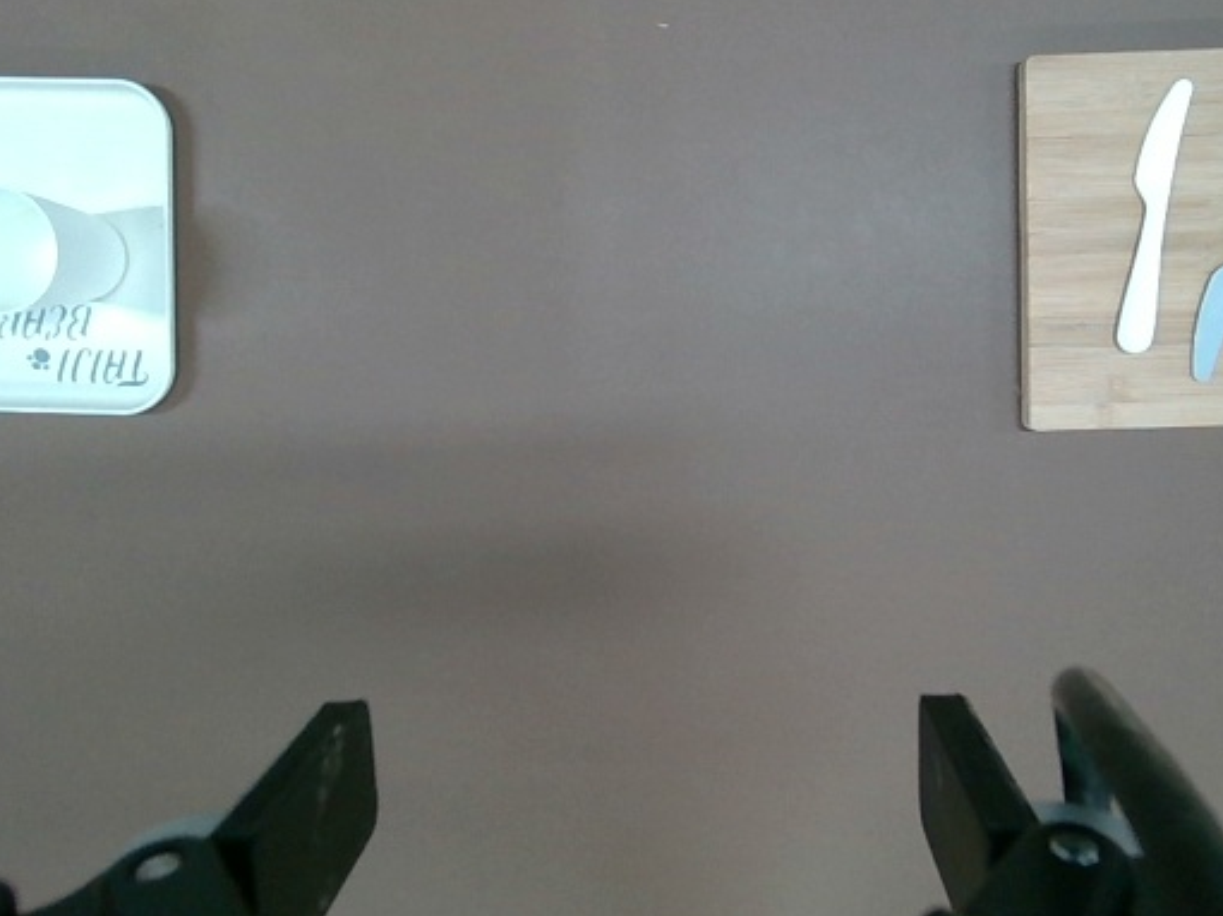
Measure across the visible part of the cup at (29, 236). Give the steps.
True size ~ 6.6 cm
Endpoints: (29, 195), (29, 308)
Size in the image = 308 - 195 = 113 px
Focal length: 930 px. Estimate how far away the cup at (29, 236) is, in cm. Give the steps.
Distance from the camera = focal length * true size / size in the image = 930 * 6.6 / 113 = 54.3 cm
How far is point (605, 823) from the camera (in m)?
0.639
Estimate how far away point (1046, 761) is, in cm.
62.5
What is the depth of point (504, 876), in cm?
64.3
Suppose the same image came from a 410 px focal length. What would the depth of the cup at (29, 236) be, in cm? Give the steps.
Distance from the camera = focal length * true size / size in the image = 410 * 6.6 / 113 = 23.9 cm
